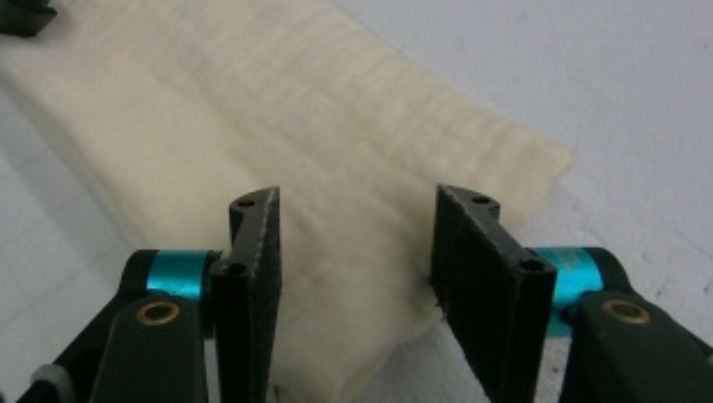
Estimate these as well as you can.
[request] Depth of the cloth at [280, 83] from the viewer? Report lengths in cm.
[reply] 13.2 cm
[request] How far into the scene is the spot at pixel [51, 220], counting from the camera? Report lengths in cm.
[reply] 12.1 cm
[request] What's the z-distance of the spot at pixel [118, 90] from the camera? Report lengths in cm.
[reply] 13.4 cm
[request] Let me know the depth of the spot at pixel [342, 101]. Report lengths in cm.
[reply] 12.6 cm
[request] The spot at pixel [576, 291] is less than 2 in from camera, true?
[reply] no
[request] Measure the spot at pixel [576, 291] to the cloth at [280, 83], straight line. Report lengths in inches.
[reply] 3.5 in
